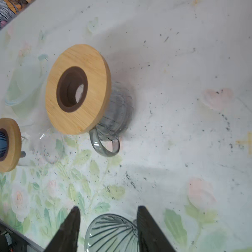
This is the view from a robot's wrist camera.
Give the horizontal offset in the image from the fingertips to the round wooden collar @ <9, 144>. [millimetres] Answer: left by 179 mm
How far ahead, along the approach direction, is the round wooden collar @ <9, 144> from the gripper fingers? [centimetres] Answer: 16.3 cm
